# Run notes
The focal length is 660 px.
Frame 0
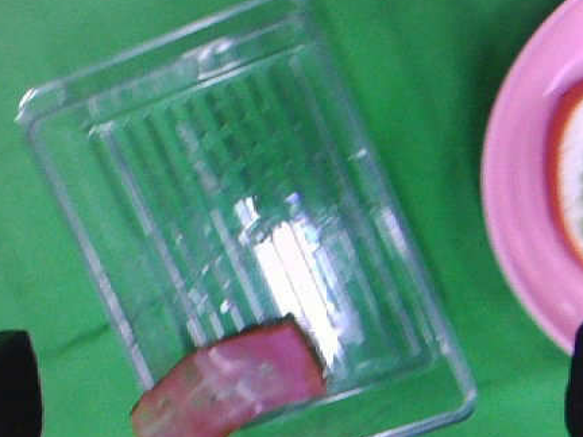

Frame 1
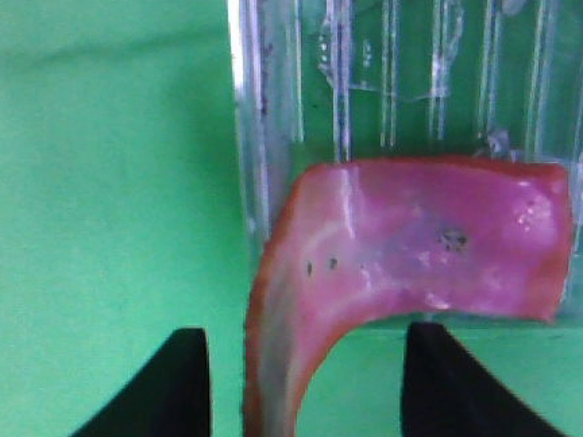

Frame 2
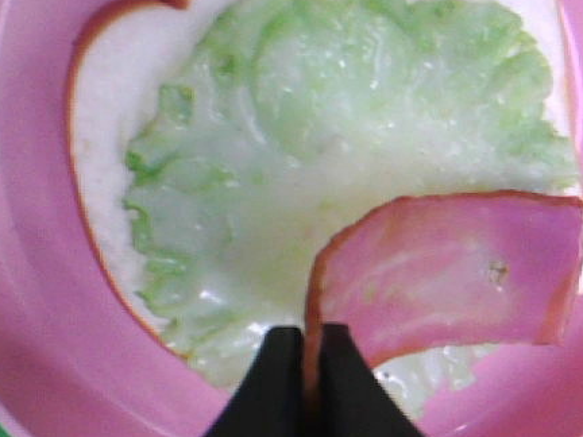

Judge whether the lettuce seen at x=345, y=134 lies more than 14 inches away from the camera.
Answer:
Nope.
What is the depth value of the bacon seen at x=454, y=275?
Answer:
Approximately 6.3 inches.
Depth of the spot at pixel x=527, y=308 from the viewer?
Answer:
Approximately 6.6 inches.
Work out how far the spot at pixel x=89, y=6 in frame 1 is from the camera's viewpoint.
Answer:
Approximately 5.7 inches.
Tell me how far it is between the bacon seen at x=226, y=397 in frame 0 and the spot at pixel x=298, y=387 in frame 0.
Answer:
Approximately 1.4 inches.
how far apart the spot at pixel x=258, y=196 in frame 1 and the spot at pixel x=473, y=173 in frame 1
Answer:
Approximately 2.0 inches.
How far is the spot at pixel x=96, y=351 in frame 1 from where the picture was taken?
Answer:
Approximately 7.2 inches.
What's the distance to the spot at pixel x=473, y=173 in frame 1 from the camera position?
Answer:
Approximately 5.8 inches.
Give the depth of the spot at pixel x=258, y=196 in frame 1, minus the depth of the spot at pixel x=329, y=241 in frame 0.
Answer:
-6.5 inches.
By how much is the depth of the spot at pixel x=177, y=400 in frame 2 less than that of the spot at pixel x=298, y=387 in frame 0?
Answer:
6.0 inches.
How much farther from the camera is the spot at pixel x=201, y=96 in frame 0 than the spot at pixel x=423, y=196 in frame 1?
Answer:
6.7 inches.
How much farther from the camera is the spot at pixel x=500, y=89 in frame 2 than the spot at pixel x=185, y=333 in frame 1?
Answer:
2.2 inches.
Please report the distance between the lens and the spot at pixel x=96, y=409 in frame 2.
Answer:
Approximately 6.5 inches.
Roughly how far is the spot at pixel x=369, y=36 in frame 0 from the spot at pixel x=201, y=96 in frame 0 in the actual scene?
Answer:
Approximately 3.3 inches.
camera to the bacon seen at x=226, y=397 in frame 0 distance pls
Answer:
Approximately 13.1 inches.
